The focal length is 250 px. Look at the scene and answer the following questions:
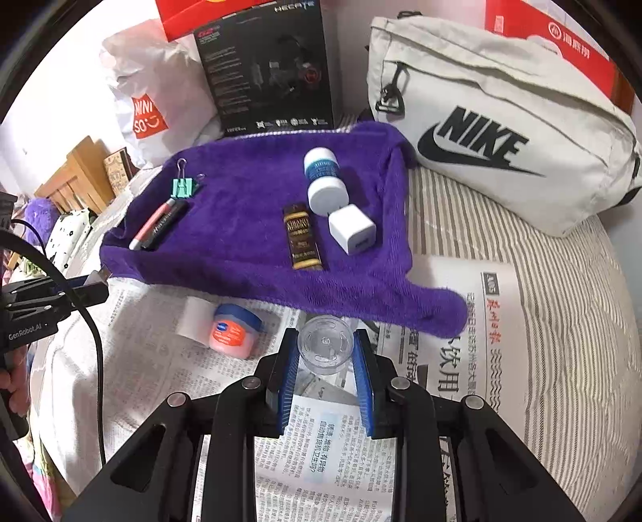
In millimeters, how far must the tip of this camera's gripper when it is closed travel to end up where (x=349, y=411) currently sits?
53

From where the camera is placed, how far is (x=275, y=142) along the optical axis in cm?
28.4

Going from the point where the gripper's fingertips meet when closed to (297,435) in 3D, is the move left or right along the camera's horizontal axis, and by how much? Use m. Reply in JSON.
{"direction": "left", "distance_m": 0.020}

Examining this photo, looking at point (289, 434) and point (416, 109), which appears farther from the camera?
point (416, 109)

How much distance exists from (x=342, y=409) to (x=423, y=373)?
5.8cm

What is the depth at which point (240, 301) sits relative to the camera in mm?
192

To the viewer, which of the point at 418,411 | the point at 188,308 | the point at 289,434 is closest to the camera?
the point at 418,411

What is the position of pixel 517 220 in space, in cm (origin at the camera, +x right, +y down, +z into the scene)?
(21.7, -6.0, 21.4)

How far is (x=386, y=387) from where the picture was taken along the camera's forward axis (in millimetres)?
76

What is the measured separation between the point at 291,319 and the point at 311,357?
2.90 inches

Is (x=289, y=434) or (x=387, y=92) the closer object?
(x=289, y=434)

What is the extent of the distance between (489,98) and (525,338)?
22.3 centimetres

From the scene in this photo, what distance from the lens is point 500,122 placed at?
0.160 metres

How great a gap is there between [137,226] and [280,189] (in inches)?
7.84

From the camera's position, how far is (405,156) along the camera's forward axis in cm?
24.8

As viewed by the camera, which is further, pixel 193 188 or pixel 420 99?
pixel 193 188

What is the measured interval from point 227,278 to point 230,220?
98mm

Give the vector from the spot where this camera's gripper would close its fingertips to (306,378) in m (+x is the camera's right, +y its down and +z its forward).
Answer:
(-0.015, 0.034, 0.026)

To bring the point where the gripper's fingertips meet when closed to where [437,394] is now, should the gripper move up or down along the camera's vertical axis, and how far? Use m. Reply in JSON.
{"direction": "down", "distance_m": 0.042}

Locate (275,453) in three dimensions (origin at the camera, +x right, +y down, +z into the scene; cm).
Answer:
(-3.2, 11.4, 12.4)

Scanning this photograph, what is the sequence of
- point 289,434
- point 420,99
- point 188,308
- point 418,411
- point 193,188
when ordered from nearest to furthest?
point 418,411, point 289,434, point 188,308, point 420,99, point 193,188

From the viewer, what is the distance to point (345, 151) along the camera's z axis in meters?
0.270

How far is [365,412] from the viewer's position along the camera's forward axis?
72mm

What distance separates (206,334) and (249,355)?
0.115ft

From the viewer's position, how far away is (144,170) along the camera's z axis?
1.296ft

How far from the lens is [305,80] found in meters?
0.283

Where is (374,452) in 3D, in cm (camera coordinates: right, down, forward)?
(2.9, 10.9, 12.0)
